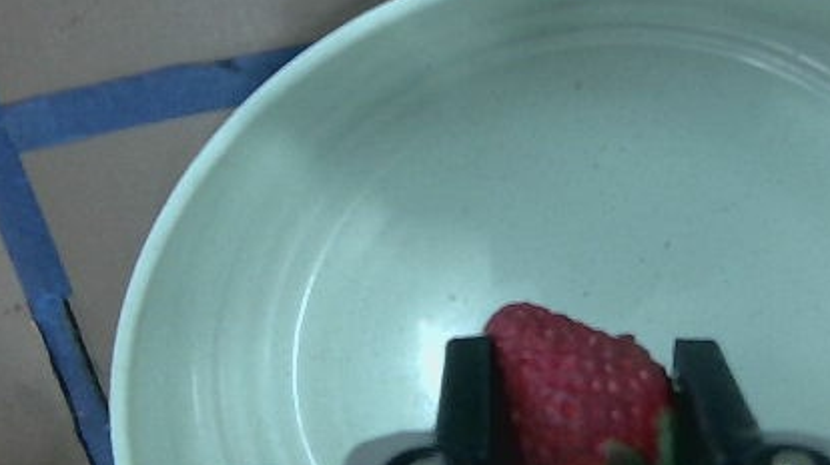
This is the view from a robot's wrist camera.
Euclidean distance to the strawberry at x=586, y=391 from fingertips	18 mm
